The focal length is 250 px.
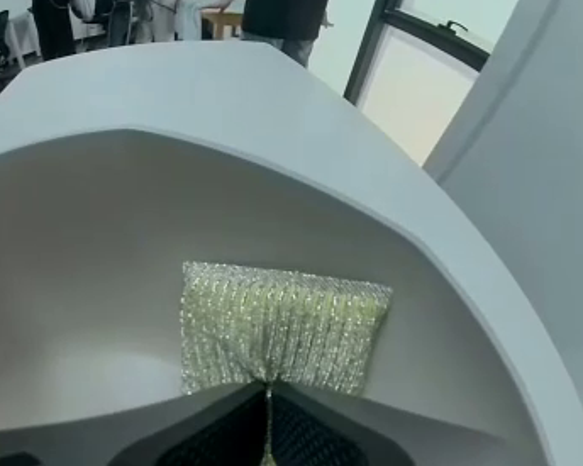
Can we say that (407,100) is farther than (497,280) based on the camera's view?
Yes

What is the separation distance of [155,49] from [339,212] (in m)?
0.63

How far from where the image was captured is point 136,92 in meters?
0.33

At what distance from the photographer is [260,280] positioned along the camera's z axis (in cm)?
12.2

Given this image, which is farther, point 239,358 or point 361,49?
point 361,49

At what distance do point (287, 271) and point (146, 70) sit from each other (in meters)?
0.49

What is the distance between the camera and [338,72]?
178.6 cm

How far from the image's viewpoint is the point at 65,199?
10.0 centimetres

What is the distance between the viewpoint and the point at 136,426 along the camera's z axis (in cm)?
5.3

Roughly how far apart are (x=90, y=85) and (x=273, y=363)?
50.9 cm

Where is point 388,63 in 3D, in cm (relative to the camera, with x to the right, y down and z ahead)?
(62.5, -108.8, 146.2)

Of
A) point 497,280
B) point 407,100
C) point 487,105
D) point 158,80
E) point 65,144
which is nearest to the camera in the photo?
point 65,144

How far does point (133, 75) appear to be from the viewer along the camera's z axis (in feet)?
1.22

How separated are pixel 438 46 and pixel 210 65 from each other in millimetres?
1353

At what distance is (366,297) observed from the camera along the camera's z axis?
4.73 inches

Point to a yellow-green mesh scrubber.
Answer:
[287, 322]

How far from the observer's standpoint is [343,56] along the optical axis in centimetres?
170.4

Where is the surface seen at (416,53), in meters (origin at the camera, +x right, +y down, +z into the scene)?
(0.725, -1.052, 1.280)
